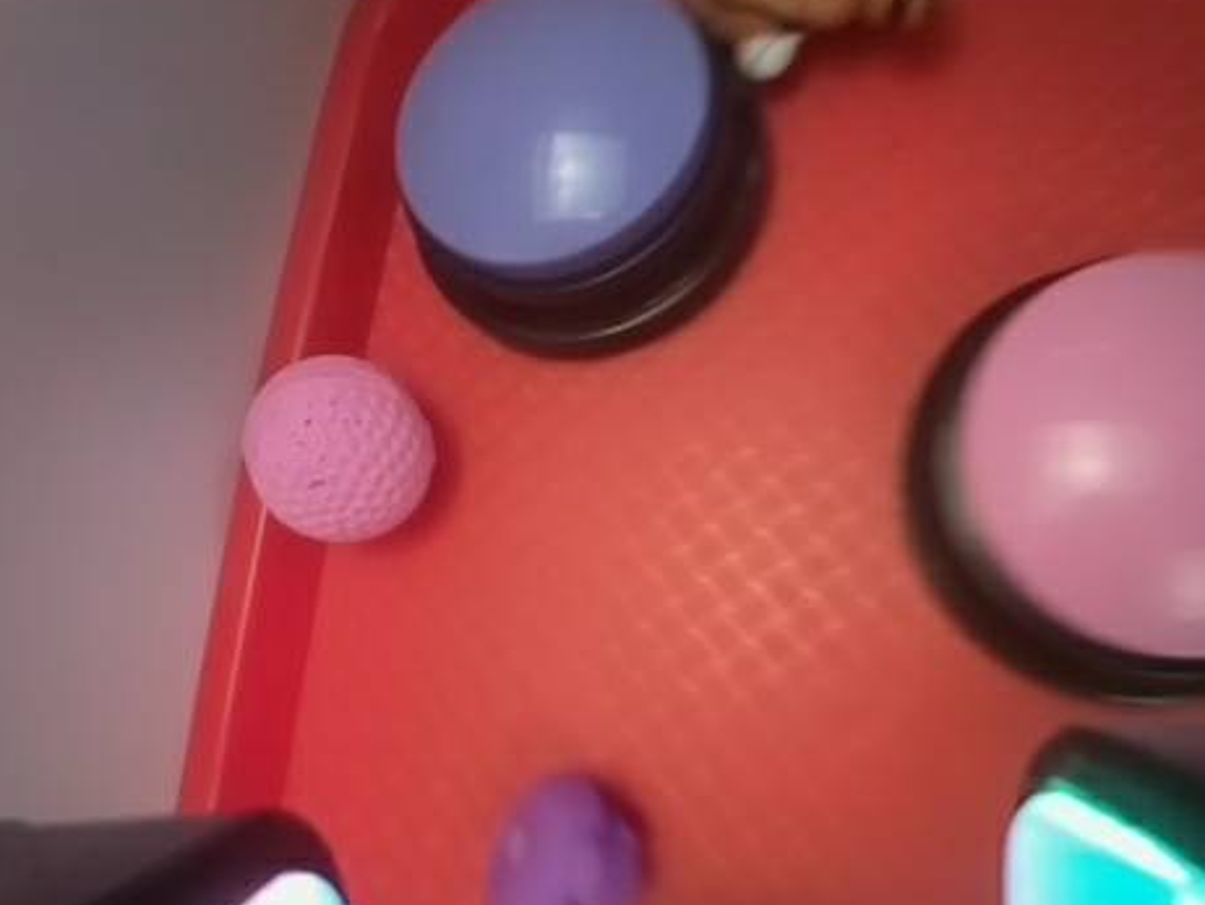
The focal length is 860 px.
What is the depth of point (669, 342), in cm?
19.8
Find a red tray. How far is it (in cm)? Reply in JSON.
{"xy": [653, 585], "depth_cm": 19.2}
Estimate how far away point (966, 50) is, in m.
0.193
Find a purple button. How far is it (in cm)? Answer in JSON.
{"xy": [559, 108], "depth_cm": 17.0}
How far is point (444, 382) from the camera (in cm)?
20.9
